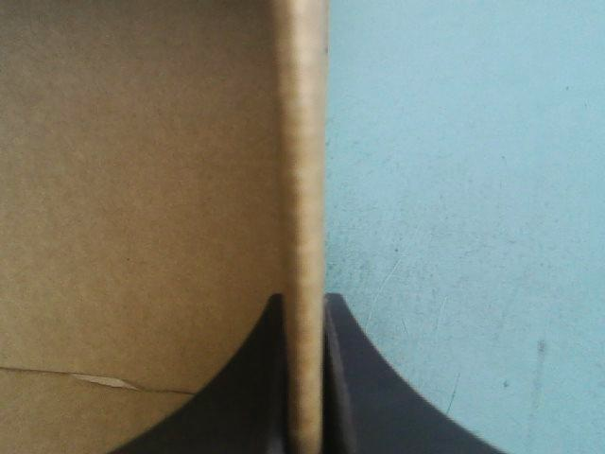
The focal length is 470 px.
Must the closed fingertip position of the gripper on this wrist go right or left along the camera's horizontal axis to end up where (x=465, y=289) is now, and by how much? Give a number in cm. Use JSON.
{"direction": "right", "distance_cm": 12.0}

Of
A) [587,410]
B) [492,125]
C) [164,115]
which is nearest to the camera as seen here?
[164,115]

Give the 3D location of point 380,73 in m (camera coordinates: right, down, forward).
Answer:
(0.069, -0.115, 0.408)

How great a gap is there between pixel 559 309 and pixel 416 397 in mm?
317

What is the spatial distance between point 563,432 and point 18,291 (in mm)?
336

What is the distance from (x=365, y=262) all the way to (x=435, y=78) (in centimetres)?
17.3

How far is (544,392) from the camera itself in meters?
0.322

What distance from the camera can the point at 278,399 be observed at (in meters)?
0.076

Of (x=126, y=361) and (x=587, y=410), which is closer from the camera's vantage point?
(x=126, y=361)

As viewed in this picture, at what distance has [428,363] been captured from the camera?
1.087 feet

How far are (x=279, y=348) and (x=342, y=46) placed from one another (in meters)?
0.370

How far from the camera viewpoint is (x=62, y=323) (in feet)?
0.660

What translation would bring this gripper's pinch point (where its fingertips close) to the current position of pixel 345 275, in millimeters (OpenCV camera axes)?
(32, 21, 231)

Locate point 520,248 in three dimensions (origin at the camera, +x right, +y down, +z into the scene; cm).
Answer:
(16.5, 3.3, 35.5)

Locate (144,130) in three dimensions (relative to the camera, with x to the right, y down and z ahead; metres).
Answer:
(-0.062, -0.029, 0.184)

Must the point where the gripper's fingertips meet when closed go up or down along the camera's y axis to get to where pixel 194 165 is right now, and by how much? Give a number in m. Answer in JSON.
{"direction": "up", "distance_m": 0.048}

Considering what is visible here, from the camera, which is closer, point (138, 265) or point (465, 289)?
point (138, 265)

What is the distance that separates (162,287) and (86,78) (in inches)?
3.44

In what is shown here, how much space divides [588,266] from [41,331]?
355mm

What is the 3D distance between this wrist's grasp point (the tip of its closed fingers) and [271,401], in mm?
49

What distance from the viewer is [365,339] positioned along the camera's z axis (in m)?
0.095

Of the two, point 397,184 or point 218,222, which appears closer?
point 218,222

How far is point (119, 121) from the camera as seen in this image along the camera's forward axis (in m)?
0.184

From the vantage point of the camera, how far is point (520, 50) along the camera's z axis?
16.14 inches

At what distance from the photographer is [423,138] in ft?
1.270

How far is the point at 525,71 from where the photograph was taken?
1.322 feet

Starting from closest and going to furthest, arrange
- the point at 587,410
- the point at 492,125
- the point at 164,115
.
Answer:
the point at 164,115 → the point at 587,410 → the point at 492,125
